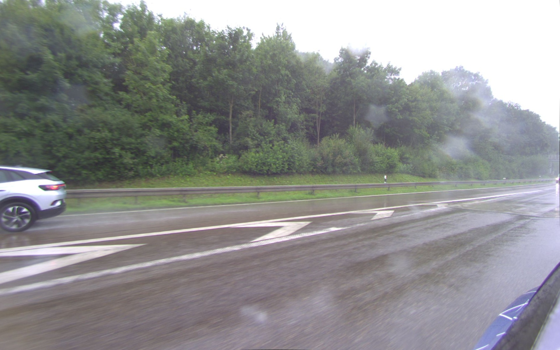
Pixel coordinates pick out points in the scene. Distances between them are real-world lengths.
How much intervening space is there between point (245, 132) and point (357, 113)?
22.0m

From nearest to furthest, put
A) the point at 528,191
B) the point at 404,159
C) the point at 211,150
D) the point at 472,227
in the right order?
1. the point at 472,227
2. the point at 211,150
3. the point at 528,191
4. the point at 404,159

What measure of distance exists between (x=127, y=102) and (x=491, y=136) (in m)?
81.3

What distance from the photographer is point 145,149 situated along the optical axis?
1696 centimetres

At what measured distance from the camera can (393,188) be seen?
22933mm

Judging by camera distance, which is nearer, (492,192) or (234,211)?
(234,211)

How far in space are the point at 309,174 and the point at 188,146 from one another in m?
9.93

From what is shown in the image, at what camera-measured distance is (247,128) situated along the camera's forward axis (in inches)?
903

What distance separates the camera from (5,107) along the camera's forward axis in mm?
14823

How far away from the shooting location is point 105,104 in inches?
768

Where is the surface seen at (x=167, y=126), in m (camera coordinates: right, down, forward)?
(-7.05, -2.84, 18.85)

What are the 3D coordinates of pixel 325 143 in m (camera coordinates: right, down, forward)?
(4.22, -2.32, 24.86)

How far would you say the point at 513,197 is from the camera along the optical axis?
18210 mm

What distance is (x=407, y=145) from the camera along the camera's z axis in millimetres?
42514

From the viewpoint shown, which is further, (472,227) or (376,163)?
(376,163)

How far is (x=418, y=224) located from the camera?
8.50 m

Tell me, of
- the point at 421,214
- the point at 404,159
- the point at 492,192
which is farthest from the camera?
the point at 404,159

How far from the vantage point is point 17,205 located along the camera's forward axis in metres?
7.09

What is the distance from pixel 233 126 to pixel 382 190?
12.5 meters

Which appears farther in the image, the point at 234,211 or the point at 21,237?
the point at 234,211

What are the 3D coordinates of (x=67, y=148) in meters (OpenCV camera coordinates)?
(-10.28, -1.09, 14.27)

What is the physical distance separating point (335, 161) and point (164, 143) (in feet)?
46.6

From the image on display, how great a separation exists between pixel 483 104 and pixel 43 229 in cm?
6361
